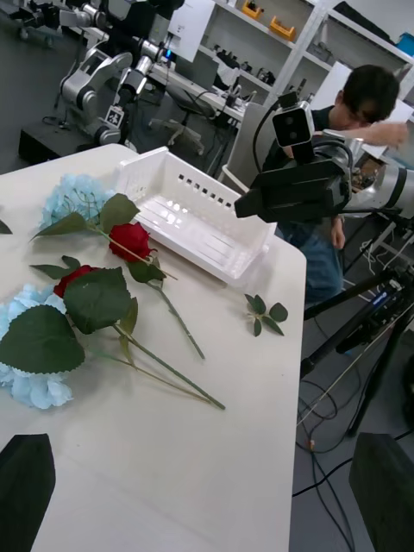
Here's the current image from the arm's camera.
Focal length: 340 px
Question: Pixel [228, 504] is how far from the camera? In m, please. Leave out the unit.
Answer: 0.412

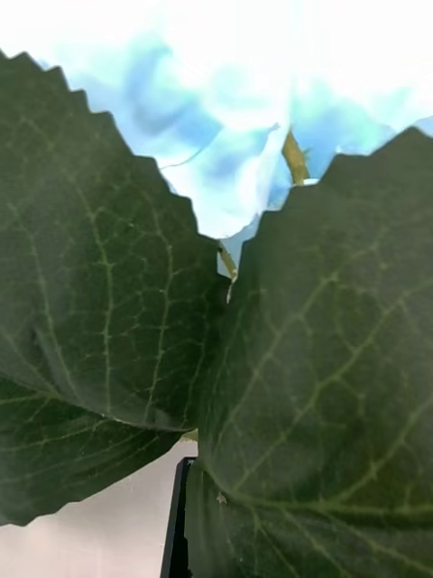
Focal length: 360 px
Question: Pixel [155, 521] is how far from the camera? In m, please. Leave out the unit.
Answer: 0.120

